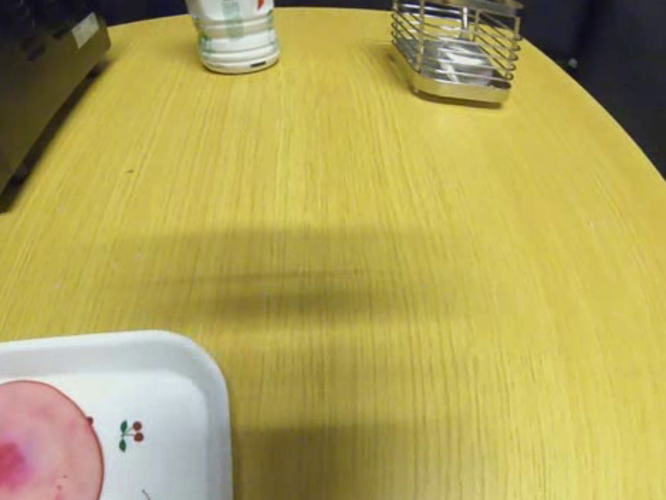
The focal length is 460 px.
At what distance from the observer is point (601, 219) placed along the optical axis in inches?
9.81

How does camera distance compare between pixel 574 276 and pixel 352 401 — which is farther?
pixel 574 276

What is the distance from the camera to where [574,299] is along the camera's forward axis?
204mm

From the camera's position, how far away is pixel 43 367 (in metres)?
0.16

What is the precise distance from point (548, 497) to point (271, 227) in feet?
0.59

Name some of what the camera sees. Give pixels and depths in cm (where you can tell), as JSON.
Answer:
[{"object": "wire basket", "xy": [459, 40]}, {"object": "white square plate", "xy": [172, 402], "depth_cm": 15.9}, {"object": "round wooden table", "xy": [412, 303], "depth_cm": 19.6}]

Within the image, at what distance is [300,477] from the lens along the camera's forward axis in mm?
141

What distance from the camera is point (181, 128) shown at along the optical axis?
293 millimetres

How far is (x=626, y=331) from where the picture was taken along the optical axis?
19.4 cm

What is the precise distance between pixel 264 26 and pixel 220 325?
282mm

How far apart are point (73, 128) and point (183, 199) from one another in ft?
0.50

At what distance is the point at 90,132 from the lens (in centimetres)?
29.9

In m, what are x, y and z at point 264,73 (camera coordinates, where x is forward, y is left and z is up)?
(0.354, 0.045, 0.168)

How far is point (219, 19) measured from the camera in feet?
1.00

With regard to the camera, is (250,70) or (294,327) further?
(250,70)

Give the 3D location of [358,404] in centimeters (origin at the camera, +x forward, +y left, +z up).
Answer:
(16.2, -1.1, -6.3)

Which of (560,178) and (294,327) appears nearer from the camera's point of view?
(294,327)

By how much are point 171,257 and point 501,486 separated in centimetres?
18.1
